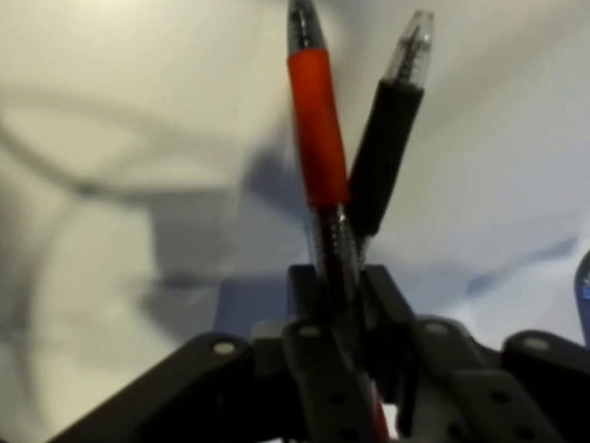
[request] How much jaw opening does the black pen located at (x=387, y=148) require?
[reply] 1.1 cm
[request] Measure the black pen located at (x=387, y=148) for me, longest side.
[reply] 6.4 cm
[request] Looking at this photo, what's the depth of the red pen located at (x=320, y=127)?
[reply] 14.1 cm
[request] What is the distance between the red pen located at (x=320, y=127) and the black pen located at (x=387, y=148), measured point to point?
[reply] 1.9 cm
